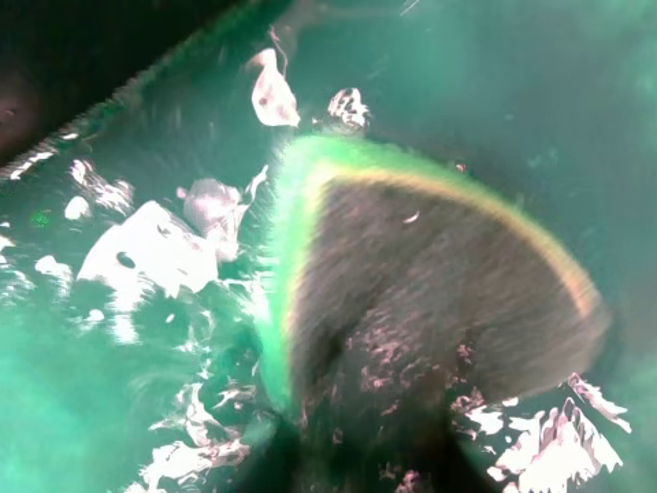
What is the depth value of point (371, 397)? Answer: Close to 3.3 inches.
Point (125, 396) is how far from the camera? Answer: I'd say 3.6 inches.
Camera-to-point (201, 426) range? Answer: 3.7 inches or so.
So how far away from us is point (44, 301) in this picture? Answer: It's roughly 3.4 inches from the lens.
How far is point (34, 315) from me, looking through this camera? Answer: Maybe 3.4 inches.
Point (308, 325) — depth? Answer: It's 3.3 inches away.
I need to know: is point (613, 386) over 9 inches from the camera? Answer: no
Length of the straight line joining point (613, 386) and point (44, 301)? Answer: Looks like 4.8 inches.
